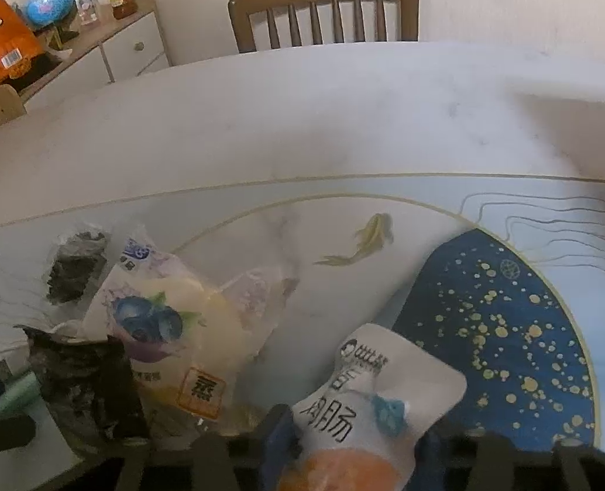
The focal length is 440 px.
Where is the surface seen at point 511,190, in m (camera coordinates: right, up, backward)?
(0.132, 0.039, -0.255)

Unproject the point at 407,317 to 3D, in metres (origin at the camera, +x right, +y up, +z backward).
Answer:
(0.049, -0.033, -0.197)

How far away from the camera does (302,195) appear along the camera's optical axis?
0.920ft

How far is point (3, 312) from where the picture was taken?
260mm

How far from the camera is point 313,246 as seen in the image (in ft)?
0.799

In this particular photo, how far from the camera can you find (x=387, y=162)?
0.295 m

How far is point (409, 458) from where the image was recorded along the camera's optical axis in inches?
4.52

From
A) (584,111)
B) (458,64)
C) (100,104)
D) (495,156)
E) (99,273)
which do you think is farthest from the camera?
(100,104)

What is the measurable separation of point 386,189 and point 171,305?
160mm

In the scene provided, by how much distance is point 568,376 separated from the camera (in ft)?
0.519

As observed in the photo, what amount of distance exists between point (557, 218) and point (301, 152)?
7.27 inches

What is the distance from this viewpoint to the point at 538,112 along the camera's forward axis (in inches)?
13.02

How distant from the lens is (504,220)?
0.776 feet

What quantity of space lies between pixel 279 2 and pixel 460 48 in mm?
651

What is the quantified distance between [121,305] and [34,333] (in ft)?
0.128

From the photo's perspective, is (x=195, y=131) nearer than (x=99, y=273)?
No

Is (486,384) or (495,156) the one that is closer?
(486,384)
